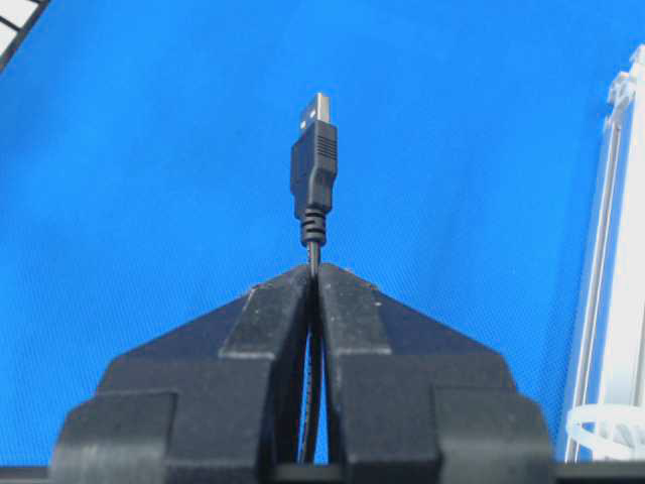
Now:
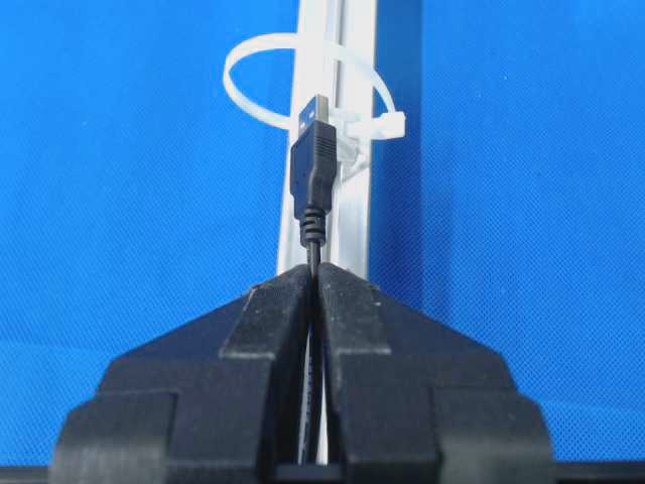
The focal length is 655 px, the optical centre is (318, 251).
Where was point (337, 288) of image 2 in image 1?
on the gripper
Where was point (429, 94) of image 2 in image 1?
out of view
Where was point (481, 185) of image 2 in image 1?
out of view
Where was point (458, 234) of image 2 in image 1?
out of view
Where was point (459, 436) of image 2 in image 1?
on the gripper
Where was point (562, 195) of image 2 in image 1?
out of view
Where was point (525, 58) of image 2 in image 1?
out of view
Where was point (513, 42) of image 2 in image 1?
out of view
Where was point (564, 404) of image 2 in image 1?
out of view
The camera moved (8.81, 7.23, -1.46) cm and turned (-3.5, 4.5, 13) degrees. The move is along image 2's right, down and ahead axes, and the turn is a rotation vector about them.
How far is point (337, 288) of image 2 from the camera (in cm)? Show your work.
Match in image 1: it moves with the camera, so can't triangulate
Depth ≈ 12.8 cm
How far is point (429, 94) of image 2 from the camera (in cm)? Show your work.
Match in image 1: out of view, so can't triangulate
Depth ≈ 26.9 cm
